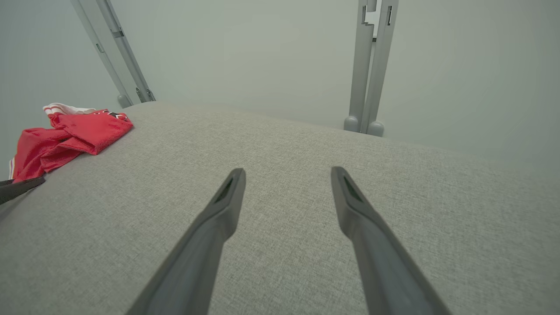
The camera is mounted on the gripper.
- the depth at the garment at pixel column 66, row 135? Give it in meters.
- Maybe 0.339 m.
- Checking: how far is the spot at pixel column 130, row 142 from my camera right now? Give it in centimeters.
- 34.9 cm, roughly.
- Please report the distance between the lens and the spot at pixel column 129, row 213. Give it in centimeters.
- That's 22.5 cm.
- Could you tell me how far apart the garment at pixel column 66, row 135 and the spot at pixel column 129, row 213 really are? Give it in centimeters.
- About 24.0 cm apart.
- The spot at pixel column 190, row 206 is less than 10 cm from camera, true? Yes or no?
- no
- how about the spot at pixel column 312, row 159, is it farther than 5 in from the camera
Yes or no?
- yes
